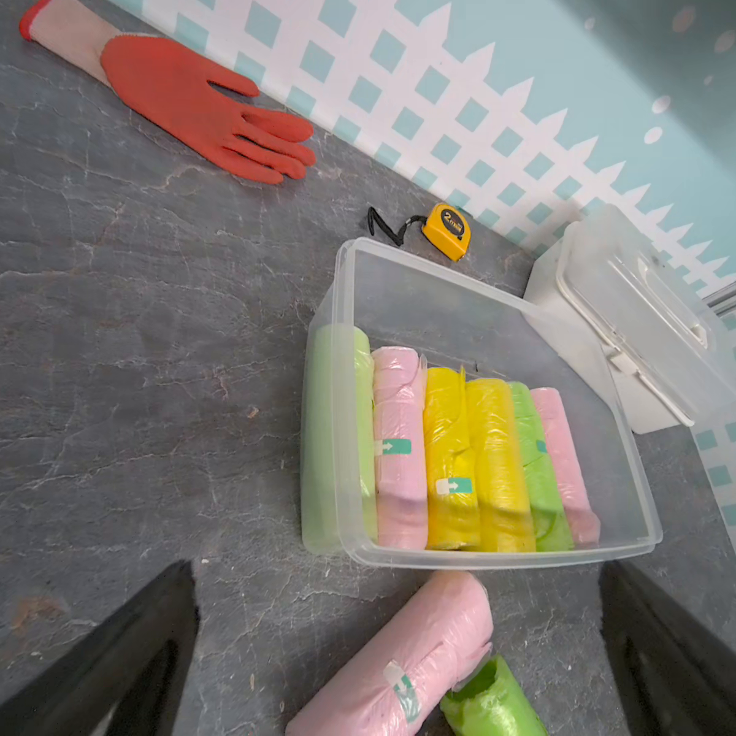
To get the tool pointing straight at the pink roll at column 381, row 696, which way do I go and by how much?
0.6 centimeters left, then 15.9 centimeters down.

Robot, how far forward along the approach axis is the yellow roll at column 504, row 502 from your fingertips?
17.2 centimeters.

fingertips—the light green roll at column 553, row 532 distance?
28.2 centimeters.

Where is the yellow roll at column 504, row 502 left-right relative to the gripper fingers, and how far?
8.5 centimeters right.

